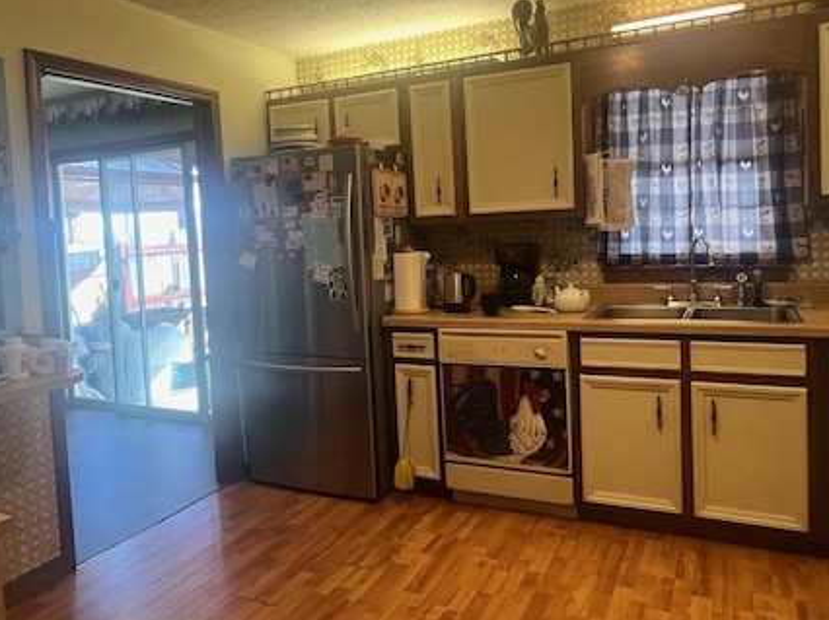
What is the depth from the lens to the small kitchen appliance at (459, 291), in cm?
336.1
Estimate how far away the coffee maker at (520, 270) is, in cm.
331.0
